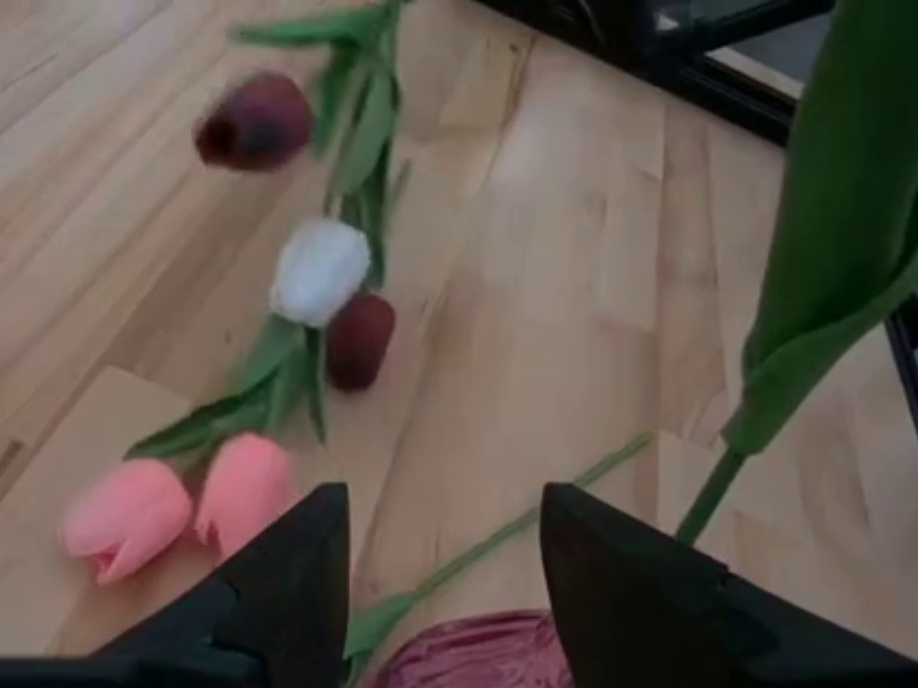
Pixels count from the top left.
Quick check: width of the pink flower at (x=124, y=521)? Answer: 1.7 inches
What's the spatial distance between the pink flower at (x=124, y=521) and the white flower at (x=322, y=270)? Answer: 5.0 inches
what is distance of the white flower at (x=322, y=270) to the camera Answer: 11.5 inches
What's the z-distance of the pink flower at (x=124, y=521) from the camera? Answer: 10.3 inches
